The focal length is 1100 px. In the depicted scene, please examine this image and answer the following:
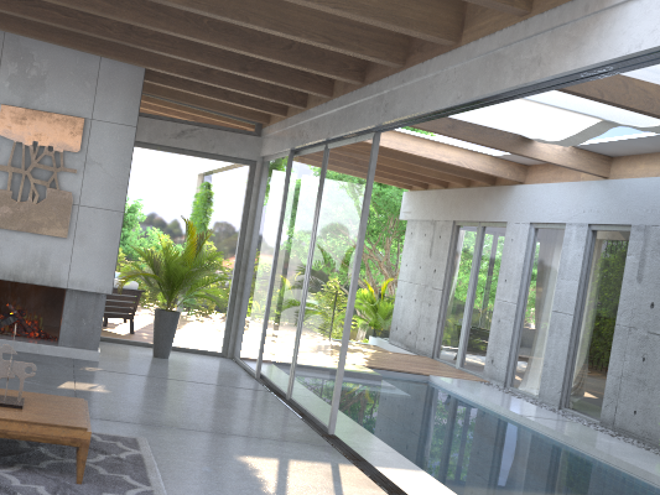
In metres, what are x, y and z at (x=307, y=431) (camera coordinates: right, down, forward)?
(-0.20, 1.65, 9.80)

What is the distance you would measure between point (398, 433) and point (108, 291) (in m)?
3.70

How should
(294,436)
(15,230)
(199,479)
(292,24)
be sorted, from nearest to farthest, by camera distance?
(199,479) < (292,24) < (294,436) < (15,230)

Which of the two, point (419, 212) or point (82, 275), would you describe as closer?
point (82, 275)

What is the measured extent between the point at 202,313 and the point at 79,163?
243 cm

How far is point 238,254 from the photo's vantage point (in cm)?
1471

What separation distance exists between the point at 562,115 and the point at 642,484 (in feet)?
13.6

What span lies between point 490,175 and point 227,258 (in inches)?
183

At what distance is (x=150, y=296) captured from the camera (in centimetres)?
1316

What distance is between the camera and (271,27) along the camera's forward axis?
8.41 m

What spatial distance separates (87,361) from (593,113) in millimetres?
5989

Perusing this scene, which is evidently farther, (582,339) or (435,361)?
(435,361)

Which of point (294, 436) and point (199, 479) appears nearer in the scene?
point (199, 479)

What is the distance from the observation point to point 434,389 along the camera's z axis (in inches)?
609

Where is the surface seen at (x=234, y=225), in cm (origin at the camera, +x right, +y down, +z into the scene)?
(-128, -29, 1472)

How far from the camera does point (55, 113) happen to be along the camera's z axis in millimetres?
11995

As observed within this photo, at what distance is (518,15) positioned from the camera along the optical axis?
6497 millimetres

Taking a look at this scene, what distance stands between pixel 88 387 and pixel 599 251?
7.20 m

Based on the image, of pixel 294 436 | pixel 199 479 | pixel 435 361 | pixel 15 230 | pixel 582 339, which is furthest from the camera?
pixel 435 361

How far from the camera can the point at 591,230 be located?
48.0ft

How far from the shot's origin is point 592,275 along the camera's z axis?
570 inches

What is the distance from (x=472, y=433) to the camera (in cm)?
1172

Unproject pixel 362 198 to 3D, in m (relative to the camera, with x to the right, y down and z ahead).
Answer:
(0.28, -0.44, 9.92)
